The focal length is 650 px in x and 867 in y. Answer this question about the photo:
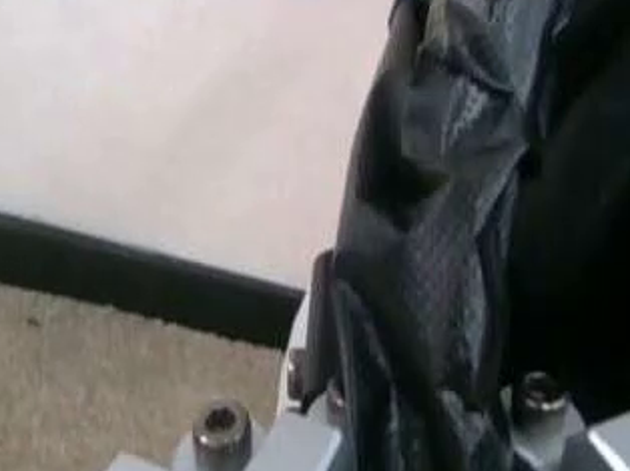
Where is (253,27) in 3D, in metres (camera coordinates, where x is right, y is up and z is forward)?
(-0.045, 0.117, 0.490)

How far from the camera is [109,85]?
0.50 m

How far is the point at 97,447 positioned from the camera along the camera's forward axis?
489mm

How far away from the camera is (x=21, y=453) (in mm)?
468

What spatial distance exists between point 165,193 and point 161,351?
0.10 m

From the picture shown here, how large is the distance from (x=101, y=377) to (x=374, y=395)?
18.87 inches

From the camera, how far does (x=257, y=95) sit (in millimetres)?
513

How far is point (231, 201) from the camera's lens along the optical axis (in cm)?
55.3

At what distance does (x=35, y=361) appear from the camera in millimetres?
521

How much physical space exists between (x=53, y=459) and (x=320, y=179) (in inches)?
10.15

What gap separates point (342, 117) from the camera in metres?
0.53

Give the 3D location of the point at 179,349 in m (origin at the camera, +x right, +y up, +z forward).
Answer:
(-0.117, -0.075, 0.576)

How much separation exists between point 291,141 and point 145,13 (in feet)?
0.44

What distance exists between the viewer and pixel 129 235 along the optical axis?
56.1 centimetres

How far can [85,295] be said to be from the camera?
57.3 centimetres

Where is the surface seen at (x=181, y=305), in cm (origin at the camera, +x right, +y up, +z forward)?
(-11.7, -4.7, 58.6)

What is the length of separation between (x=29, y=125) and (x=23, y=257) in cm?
9.1

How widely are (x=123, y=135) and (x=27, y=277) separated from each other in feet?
0.43
